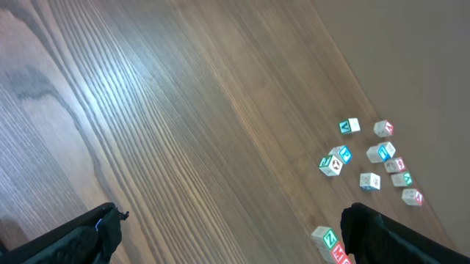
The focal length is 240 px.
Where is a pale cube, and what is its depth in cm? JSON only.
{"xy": [330, 166], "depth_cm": 47.3}
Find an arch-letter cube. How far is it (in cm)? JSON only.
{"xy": [340, 151], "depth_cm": 49.6}
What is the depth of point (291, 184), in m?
0.455
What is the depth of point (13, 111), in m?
0.298
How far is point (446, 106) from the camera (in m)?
0.512
